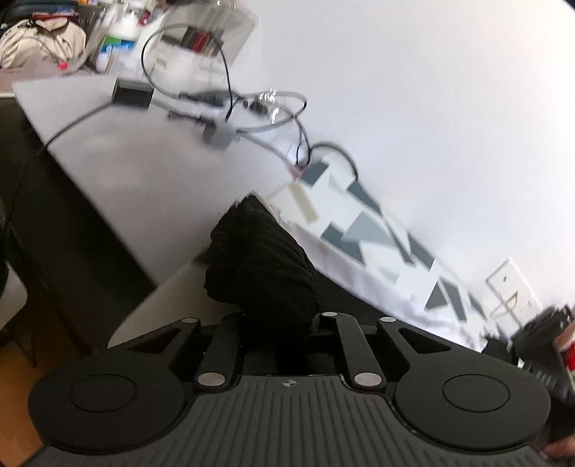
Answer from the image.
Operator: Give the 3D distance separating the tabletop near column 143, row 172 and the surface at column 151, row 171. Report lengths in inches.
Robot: My estimate is 0.4in.
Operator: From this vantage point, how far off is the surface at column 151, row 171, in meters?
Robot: The depth is 0.223m.
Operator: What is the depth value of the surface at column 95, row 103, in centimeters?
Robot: The surface at column 95, row 103 sits about 23.3cm away.
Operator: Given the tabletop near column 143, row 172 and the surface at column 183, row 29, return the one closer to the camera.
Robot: The tabletop near column 143, row 172, I think.
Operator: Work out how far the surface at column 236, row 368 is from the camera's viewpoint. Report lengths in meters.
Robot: 0.068m.
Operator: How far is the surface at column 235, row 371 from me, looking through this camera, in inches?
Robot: The surface at column 235, row 371 sits about 2.6in away.
